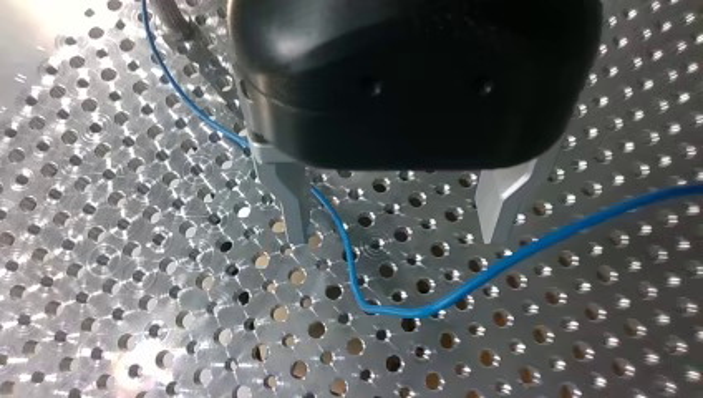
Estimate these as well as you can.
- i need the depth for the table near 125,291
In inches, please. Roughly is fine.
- Maybe 10 in.
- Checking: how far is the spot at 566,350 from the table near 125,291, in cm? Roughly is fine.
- They're about 21 cm apart.
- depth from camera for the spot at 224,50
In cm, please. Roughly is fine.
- 28 cm.
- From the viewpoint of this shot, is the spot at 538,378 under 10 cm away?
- No.
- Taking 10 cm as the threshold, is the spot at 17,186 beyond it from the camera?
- Yes.
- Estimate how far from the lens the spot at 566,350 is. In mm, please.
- 239 mm from the camera.
